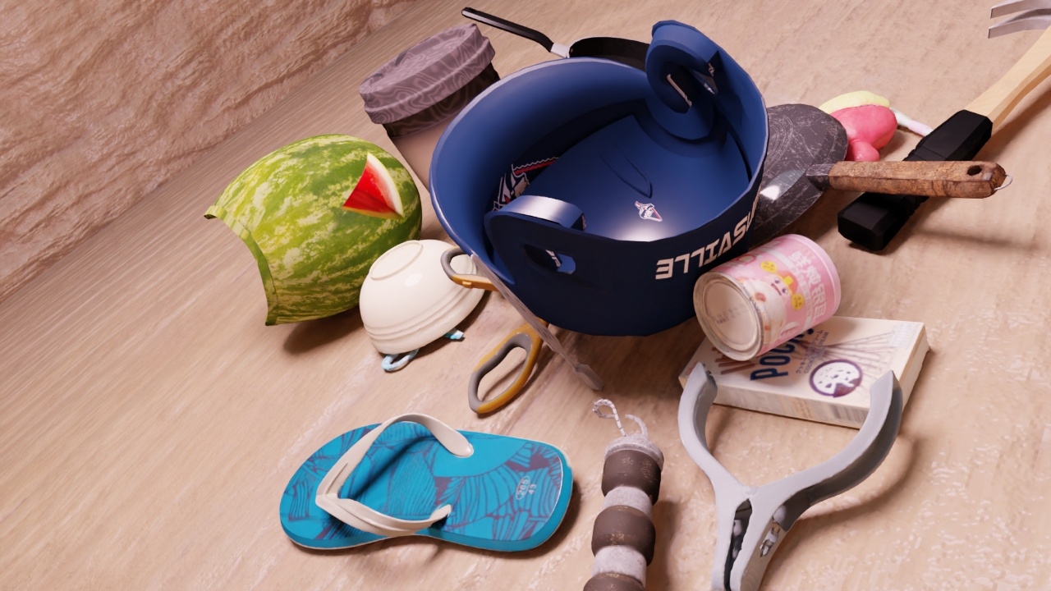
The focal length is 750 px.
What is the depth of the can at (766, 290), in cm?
51.8
